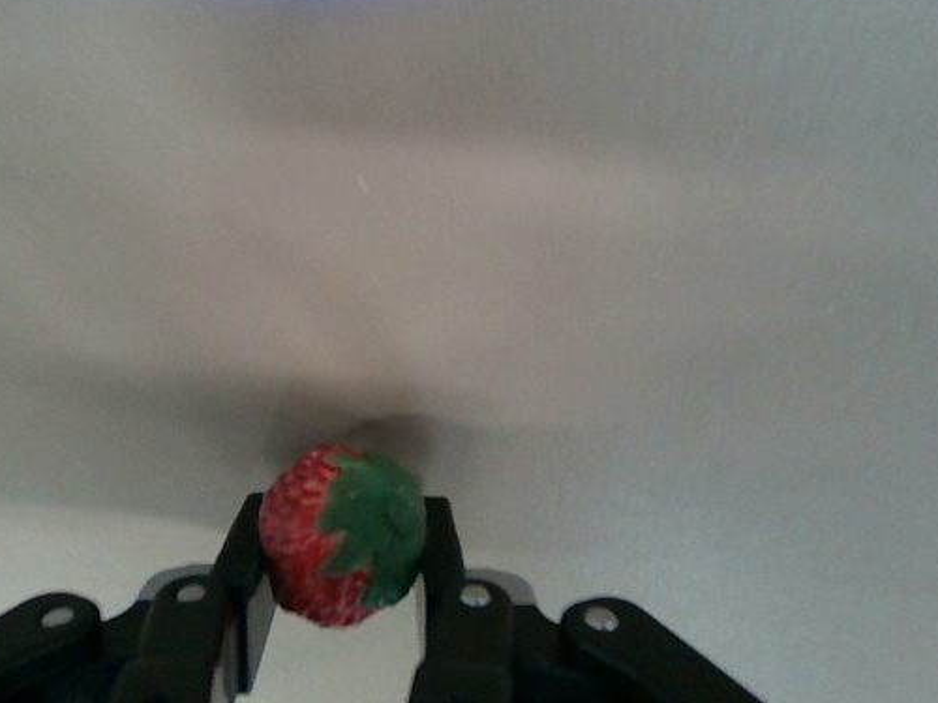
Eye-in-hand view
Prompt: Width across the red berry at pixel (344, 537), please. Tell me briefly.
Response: The red berry at pixel (344, 537) measures 2.9cm across.

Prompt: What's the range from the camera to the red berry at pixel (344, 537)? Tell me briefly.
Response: The distance between the lens and the red berry at pixel (344, 537) is 12.1cm.

